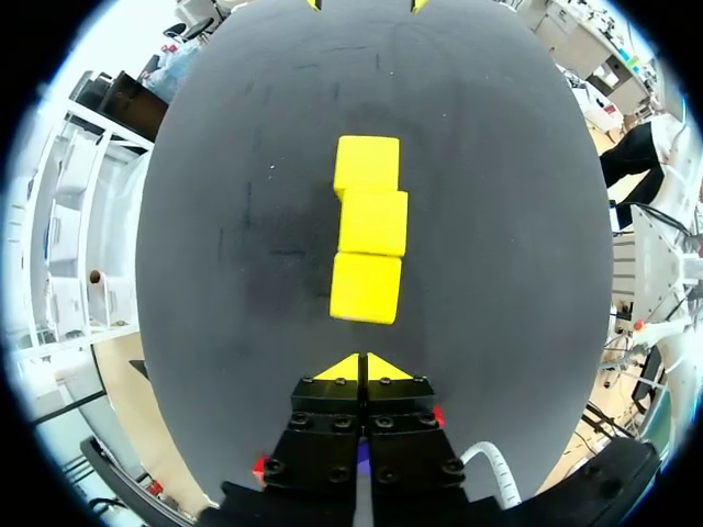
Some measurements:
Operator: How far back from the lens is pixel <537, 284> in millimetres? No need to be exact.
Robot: 187
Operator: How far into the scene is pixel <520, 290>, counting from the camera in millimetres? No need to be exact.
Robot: 188
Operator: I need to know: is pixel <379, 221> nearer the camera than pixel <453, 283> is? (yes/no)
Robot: Yes.
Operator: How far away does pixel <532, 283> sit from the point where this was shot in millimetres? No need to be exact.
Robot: 187
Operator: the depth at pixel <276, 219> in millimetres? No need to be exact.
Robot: 200
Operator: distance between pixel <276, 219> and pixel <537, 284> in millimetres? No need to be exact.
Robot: 266
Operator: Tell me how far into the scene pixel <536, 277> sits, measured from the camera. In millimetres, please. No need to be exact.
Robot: 187
